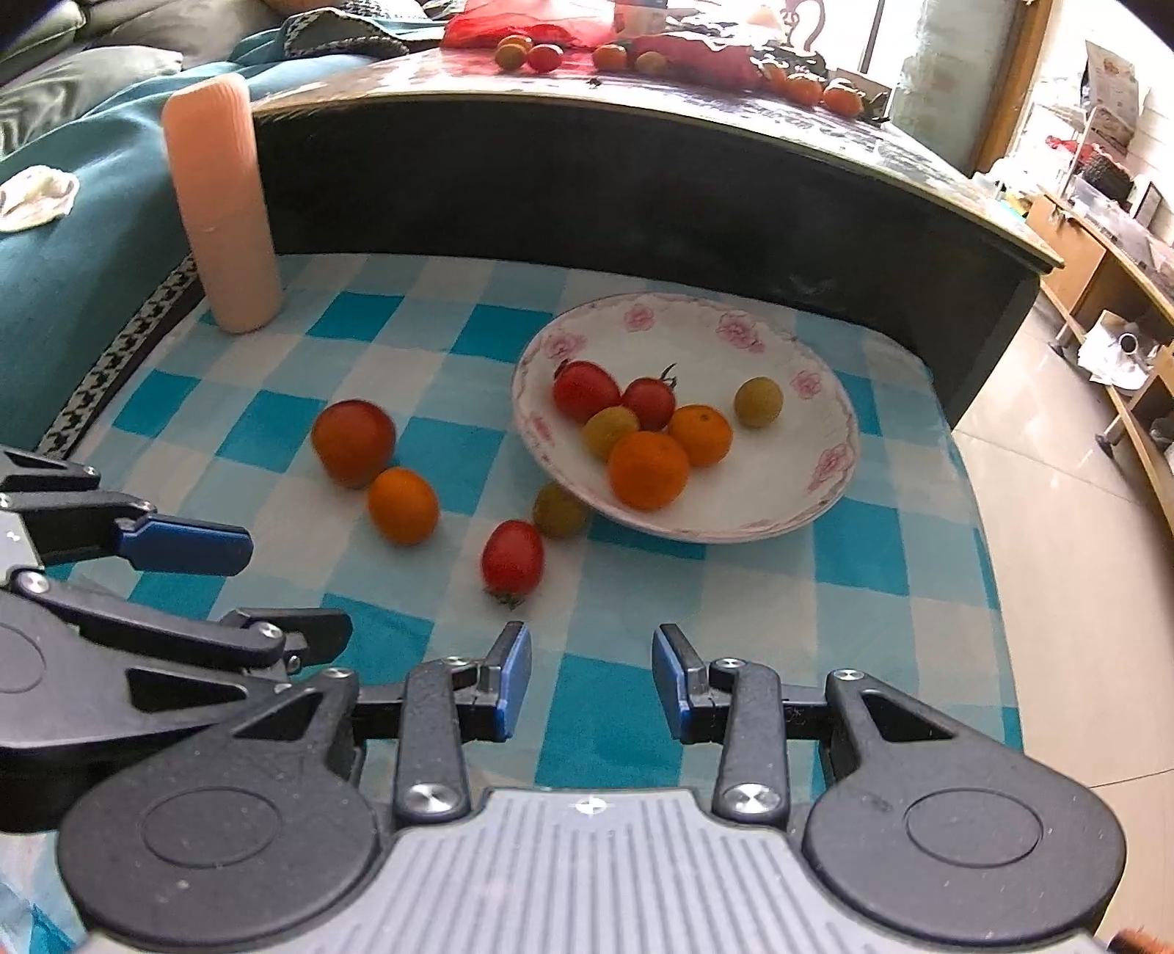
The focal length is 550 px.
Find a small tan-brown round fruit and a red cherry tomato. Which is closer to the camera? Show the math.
Small tan-brown round fruit: pixel (760, 398), depth ≈ 28.5 cm
Red cherry tomato: pixel (511, 558), depth ≈ 22.6 cm
Depths: 22.6 < 28.5
Closer: red cherry tomato
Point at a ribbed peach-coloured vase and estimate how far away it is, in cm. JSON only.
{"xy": [210, 137], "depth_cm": 20.8}
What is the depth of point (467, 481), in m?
0.274
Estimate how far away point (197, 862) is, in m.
0.036
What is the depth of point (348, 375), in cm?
31.4
